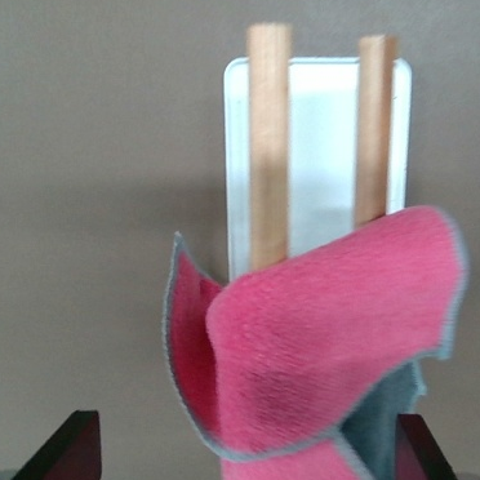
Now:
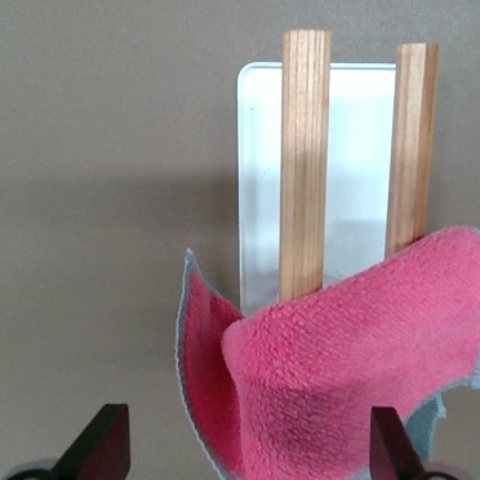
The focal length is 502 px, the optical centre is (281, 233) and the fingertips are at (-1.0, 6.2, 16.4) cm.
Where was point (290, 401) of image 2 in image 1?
[259, 362]
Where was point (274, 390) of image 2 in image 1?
[244, 352]
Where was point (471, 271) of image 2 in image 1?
[428, 245]
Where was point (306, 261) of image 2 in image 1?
[272, 234]
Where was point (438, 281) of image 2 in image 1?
[396, 254]
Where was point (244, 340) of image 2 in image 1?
[219, 308]
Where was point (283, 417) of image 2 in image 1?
[252, 376]
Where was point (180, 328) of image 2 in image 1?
[167, 304]
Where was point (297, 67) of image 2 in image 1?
[260, 57]
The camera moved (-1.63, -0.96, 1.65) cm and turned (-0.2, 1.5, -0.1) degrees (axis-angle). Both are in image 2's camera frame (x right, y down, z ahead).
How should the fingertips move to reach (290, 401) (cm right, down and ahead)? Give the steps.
Same point in image 1: (259, 362)
Lens distortion: small
Corrected for the turn = (259, 362) rotated by (0.2, -1.5, 0.1) degrees = (246, 360)
Shift in x = 246 - 290 = -44 px
Pixels from centre = 246 - 281 = -35 px
Depth = (focal length * move right - pixels from centre * move ahead) / shift = (502 * (-1.63) - (-35) * 1.65) / (-44) = (-818.26 - (-57.75)) / (-44) = -760.51 / (-44) = 17.3 cm
Right of the camera = (x - centre x) * depth / focal length = (290 - 281) * 17.3 / 502 = 0.3 cm
Down from the camera = (y - centre y) * depth / focal length = (401 - 233) * 17.3 / 502 = 5.8 cm
From the fingertips = (right, down, depth) - fingertips = (0.3, 5.8, 17.3) - (-1.0, 6.2, 16.4) = (1.3, -0.4, 0.9) cm
Is that point where the fingertips would close? maybe
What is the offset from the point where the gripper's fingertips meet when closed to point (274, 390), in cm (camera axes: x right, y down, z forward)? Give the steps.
Same point in image 1: (244, 352)
Lens distortion: small
Corrected for the turn = (244, 352) rotated by (0.2, -1.5, 0.1) degrees = (231, 350)
Shift in x = 231 - 274 = -43 px
Pixels from centre = 231 - 281 = -50 px
Depth = (focal length * move right - pixels from centre * move ahead) / shift = (502 * (-1.63) - (-50) * 1.65) / (-43) = (-818.26 - (-82.5)) / (-43) = -735.76 / (-43) = 17.1 cm
Right of the camera = (x - centre x) * depth / focal length = (274 - 281) * 17.1 / 502 = -0.2 cm
Down from the camera = (y - centre y) * depth / focal length = (390 - 233) * 17.1 / 502 = 5.3 cm
From the fingertips = (right, down, depth) - fingertips = (-0.2, 5.3, 17.1) - (-1.0, 6.2, 16.4) = (0.8, -0.9, 0.7) cm
Is that point where the fingertips would close? maybe
